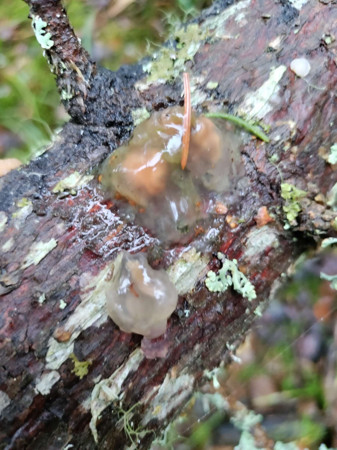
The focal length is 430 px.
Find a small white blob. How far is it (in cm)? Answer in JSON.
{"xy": [139, 296], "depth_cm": 6.8}
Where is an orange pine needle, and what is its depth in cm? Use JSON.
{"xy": [186, 120], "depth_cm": 6.9}
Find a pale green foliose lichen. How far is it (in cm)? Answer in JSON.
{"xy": [230, 279], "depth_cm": 7.7}
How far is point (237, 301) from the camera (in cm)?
8.1
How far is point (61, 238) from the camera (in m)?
0.07
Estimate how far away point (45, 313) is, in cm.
6.6
